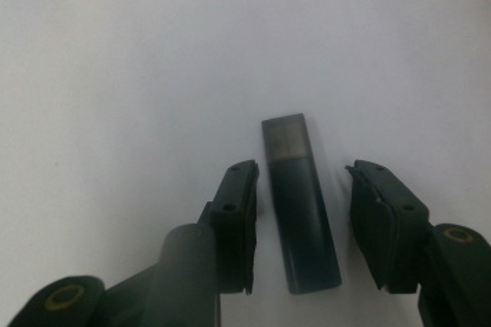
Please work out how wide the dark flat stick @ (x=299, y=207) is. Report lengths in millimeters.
17 millimeters
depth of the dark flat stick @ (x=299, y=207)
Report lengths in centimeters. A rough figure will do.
10 centimeters
